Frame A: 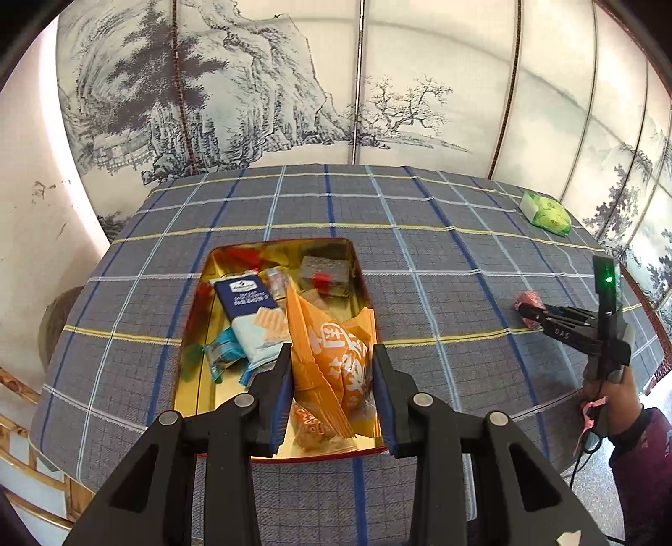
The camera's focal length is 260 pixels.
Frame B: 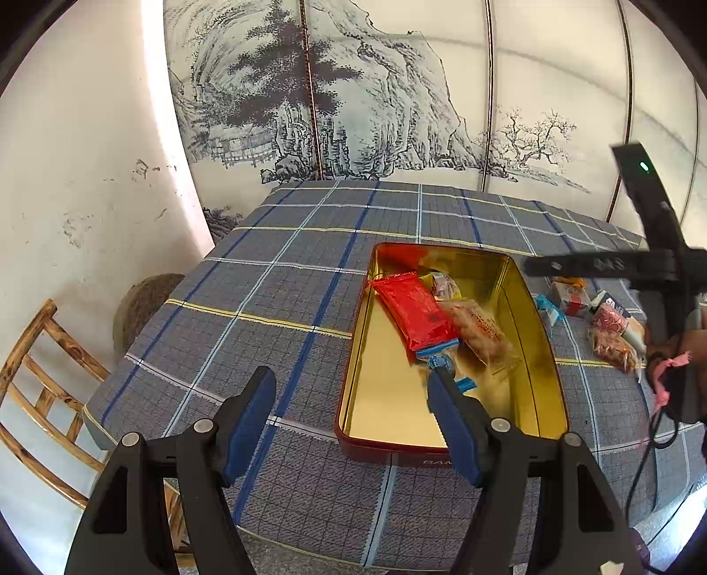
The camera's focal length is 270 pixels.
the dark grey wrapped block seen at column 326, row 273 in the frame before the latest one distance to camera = 30.0 centimetres.
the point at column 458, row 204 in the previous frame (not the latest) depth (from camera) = 50.0 centimetres.
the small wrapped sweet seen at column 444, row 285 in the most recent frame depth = 30.1 centimetres.
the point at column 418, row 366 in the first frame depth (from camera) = 25.1 centimetres.
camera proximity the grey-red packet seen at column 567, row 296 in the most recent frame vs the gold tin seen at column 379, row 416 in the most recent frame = The gold tin.
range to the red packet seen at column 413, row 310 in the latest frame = 28.6 centimetres.
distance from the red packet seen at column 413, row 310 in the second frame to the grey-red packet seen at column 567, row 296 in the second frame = 21.4 centimetres.
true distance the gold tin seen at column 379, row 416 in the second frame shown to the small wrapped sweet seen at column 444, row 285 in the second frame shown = 16.5 centimetres.
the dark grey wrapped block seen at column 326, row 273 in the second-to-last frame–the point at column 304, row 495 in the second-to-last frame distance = 23.5 centimetres.
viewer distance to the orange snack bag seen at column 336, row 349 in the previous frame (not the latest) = 11.0 centimetres.
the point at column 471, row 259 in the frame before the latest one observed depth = 36.7 centimetres.
